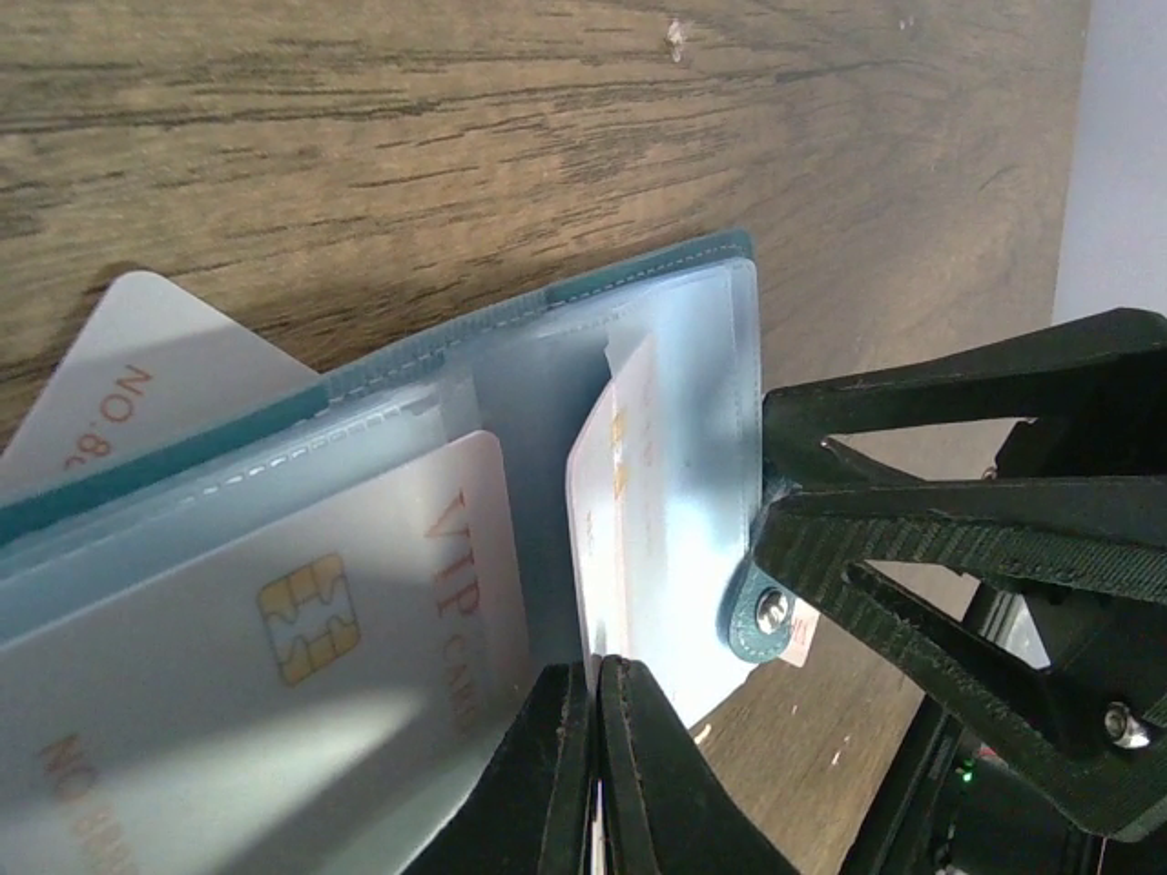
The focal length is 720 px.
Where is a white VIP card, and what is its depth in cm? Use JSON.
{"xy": [159, 365], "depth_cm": 6.9}
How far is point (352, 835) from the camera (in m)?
0.083
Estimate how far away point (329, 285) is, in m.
0.082
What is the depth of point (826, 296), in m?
0.191
